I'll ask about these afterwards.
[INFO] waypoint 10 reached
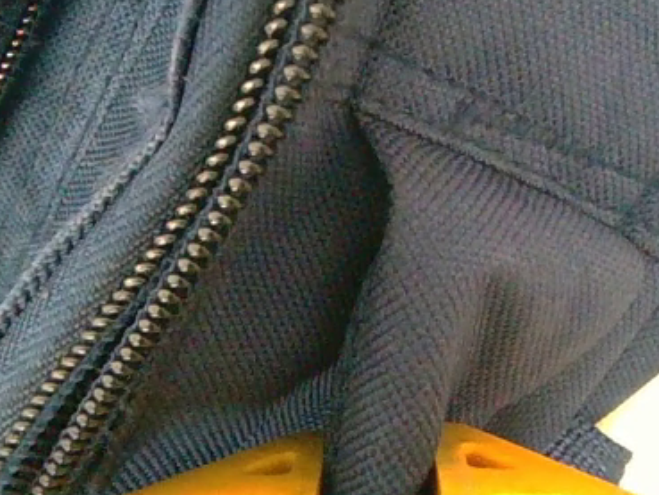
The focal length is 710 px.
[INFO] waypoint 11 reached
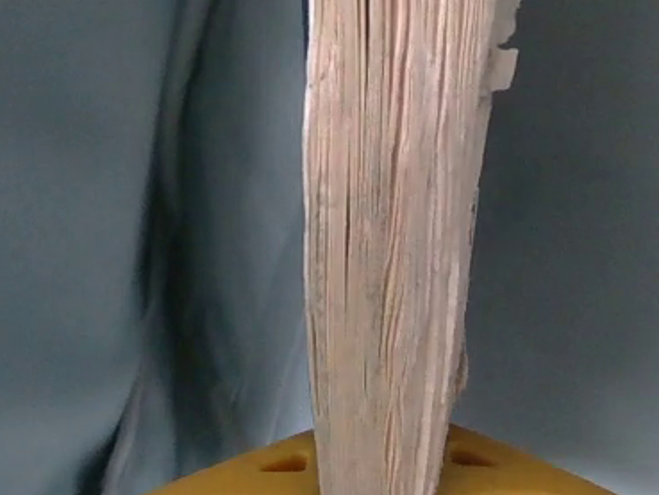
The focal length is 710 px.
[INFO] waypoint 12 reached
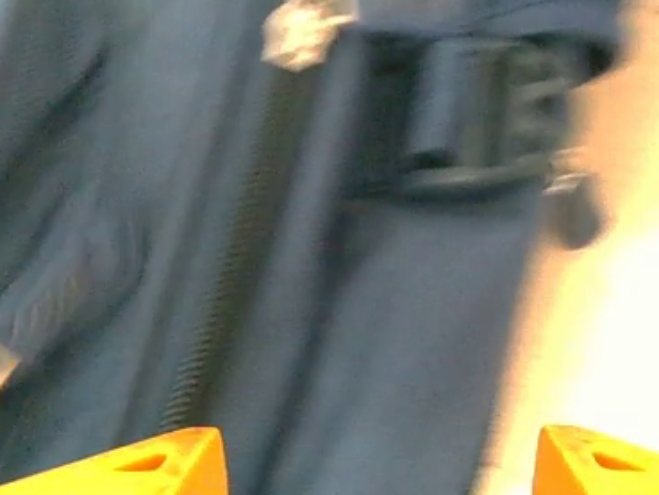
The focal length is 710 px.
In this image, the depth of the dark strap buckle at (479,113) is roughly 14.1 cm.
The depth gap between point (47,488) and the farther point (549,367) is 11.6 cm.
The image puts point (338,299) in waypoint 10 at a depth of 9.5 cm.
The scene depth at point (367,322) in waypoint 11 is 6.8 cm.
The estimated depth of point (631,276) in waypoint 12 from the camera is 18.4 cm.
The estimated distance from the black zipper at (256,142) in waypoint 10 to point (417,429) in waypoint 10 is 3.8 cm.
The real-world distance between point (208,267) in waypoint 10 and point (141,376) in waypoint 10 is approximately 1.7 cm.
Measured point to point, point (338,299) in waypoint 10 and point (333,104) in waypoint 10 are 2.6 cm apart.
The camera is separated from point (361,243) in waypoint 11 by 6.6 cm.
